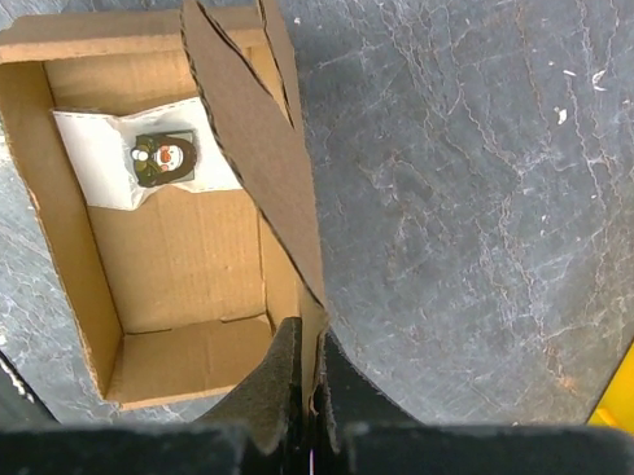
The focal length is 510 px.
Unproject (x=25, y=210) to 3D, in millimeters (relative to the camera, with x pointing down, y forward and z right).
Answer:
(-14, 258, -150)

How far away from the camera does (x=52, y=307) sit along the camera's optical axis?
0.289 m

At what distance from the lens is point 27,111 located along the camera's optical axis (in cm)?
19.2

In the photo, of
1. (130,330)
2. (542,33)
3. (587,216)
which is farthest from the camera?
(587,216)

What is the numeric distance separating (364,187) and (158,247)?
0.118 metres

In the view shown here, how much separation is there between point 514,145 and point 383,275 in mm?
107

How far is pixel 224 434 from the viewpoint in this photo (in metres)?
0.036

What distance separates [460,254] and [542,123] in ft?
0.292

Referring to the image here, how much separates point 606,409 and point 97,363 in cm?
39.3

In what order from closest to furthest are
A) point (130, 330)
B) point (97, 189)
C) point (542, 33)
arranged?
point (97, 189)
point (542, 33)
point (130, 330)

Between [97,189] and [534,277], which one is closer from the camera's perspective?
[97,189]

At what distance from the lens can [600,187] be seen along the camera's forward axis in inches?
12.30

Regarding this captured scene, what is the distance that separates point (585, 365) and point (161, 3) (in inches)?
15.29

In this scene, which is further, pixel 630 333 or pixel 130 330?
pixel 630 333

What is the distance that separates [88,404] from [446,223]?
10.27 inches

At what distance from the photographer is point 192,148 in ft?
0.787

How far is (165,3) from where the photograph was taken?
22.4cm

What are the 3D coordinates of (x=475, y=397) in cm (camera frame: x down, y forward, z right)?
(12.7, 39.5, 12.5)

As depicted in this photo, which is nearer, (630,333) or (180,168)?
(180,168)

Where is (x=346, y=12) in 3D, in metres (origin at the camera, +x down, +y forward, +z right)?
(-0.104, 0.239, 0.014)

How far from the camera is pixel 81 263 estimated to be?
237 mm

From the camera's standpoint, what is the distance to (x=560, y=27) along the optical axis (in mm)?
260

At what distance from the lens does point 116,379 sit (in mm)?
265
